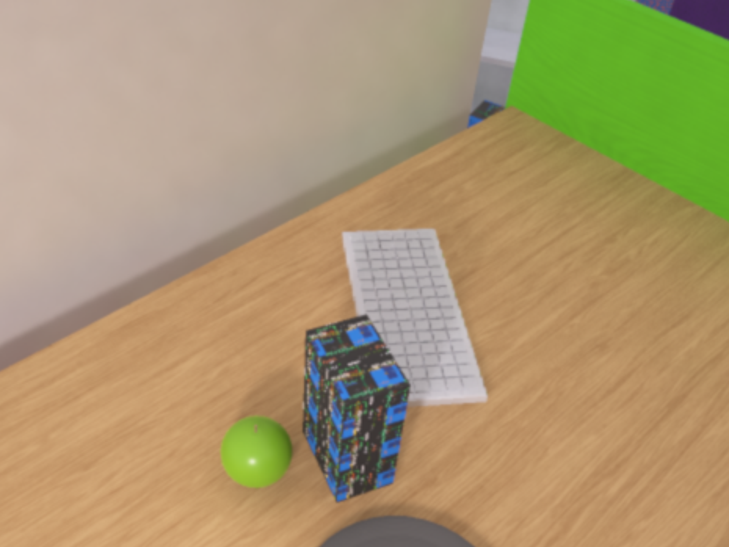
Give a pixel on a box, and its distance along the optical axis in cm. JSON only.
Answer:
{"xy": [353, 406], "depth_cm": 69.6}

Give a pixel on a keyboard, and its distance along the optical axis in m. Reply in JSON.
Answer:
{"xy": [414, 312], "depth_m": 0.988}

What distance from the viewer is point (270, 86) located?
1105 millimetres

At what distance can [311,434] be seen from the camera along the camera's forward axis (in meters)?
0.83

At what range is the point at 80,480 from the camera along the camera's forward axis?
2.605 ft

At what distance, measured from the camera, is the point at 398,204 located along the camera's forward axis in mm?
1177

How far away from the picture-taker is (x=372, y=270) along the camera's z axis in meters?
1.04

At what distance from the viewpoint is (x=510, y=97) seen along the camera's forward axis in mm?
1403

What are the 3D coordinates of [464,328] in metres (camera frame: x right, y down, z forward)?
(0.123, 0.068, 0.978)

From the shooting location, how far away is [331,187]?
1.33m

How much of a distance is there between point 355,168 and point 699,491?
0.75m

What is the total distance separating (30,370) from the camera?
0.90 m

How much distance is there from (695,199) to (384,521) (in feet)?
2.46

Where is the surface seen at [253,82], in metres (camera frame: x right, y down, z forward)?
(-0.149, -0.254, 1.078)
